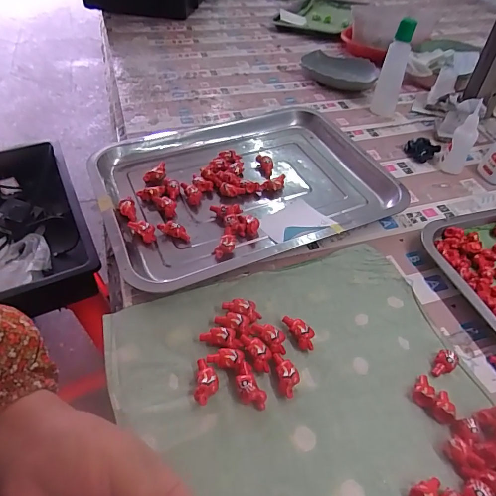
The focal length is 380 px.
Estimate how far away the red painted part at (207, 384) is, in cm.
31.3
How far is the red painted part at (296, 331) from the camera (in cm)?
34.9
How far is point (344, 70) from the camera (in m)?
0.730
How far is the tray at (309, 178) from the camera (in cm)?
48.8
